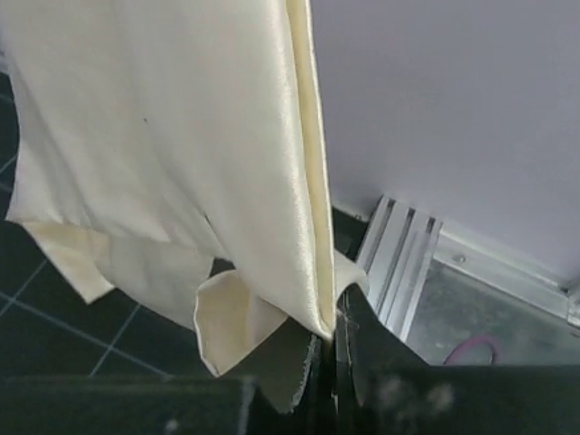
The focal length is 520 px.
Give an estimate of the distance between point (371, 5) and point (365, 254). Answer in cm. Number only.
28.8
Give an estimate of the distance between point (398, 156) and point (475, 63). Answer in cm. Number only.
16.0
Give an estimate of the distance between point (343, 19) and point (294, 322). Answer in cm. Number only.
46.7
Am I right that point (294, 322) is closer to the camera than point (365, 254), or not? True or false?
True.
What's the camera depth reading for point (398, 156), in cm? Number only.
62.6
